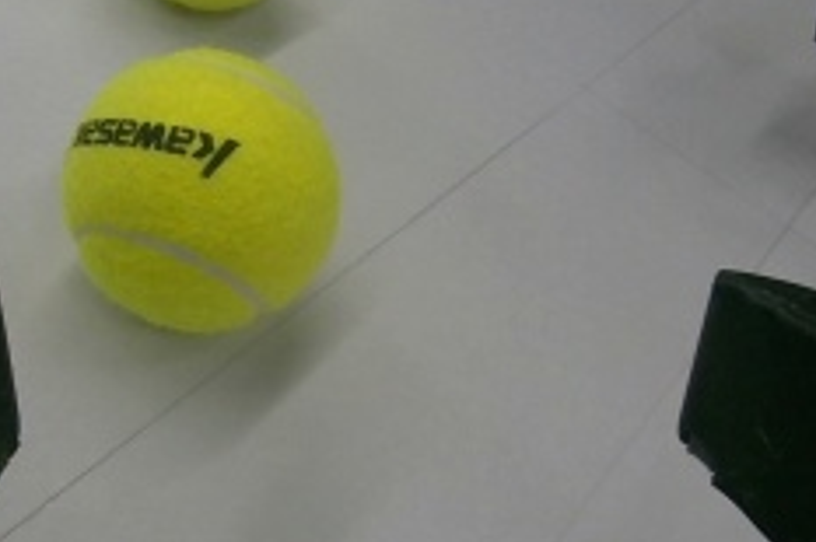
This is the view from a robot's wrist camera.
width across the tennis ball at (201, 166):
0.061 m
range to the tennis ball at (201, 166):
0.154 m
